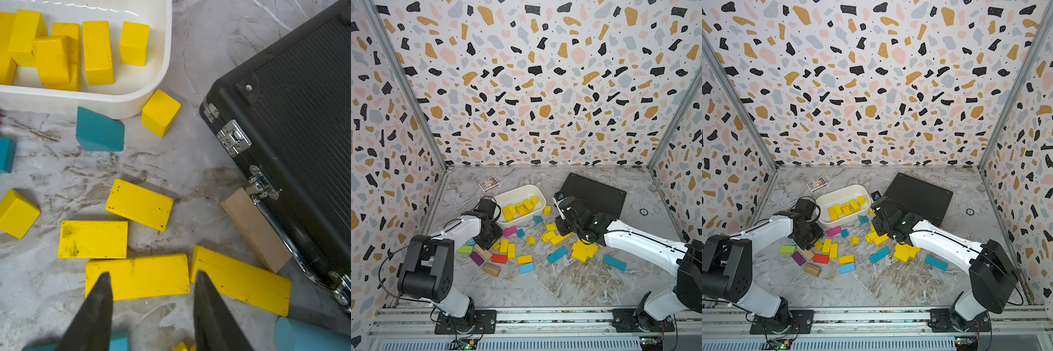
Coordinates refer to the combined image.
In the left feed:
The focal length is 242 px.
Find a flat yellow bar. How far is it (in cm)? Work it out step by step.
Position in the image: (138, 275)
Edges: (85, 282), (188, 274)
Span in the image = sqrt((188 - 85)^2 + (282 - 274)^2) = 103 px
Real span: about 9.0 cm
Depth = focal length * real span / span in the image = 242 * 9.0 / 103 = 21.1 cm
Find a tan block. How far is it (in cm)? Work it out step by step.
Position in the image: (254, 228)
Edges: (245, 239), (268, 223)
Span in the image = sqrt((268 - 245)^2 + (239 - 223)^2) = 28 px
Real span: about 2.7 cm
Depth = focal length * real span / span in the image = 242 * 2.7 / 28 = 23.3 cm
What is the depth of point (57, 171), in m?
0.246
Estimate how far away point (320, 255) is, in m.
0.210
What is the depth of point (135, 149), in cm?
26.0
